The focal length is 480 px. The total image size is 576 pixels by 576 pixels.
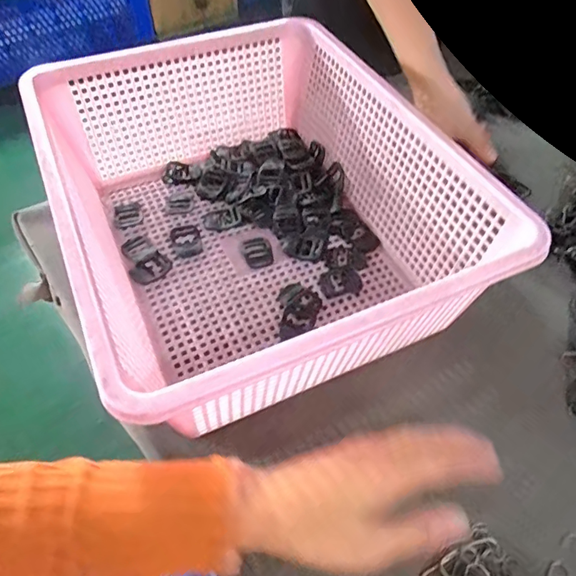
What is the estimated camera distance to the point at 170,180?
1.830ft

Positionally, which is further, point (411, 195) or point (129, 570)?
point (411, 195)

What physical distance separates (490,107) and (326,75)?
282 millimetres

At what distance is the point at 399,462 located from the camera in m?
0.280

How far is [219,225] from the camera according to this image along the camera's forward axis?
20.15 inches

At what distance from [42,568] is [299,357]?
0.572ft

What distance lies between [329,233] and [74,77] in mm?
305

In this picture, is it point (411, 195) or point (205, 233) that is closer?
point (411, 195)

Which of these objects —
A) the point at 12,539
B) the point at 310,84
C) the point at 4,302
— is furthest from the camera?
the point at 4,302

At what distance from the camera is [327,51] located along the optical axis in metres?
0.509

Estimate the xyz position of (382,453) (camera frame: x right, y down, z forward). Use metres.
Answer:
(0.055, 0.097, 0.282)

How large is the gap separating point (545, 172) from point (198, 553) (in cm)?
56.1

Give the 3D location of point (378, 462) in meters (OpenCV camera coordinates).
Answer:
(0.052, 0.101, 0.278)

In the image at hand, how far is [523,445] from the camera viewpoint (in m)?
0.374

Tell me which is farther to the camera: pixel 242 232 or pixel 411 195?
pixel 242 232

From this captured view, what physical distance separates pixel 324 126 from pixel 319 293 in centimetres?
22.0

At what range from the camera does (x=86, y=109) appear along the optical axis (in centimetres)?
50.7

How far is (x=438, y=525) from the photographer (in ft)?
0.854

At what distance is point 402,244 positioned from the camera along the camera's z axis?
469mm

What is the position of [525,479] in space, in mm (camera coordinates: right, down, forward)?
(175, 142, 357)

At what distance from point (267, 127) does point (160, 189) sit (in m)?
0.159

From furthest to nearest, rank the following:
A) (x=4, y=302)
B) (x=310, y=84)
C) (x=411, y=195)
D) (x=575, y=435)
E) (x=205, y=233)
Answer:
(x=4, y=302), (x=310, y=84), (x=205, y=233), (x=411, y=195), (x=575, y=435)

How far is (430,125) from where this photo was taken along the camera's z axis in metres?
0.404
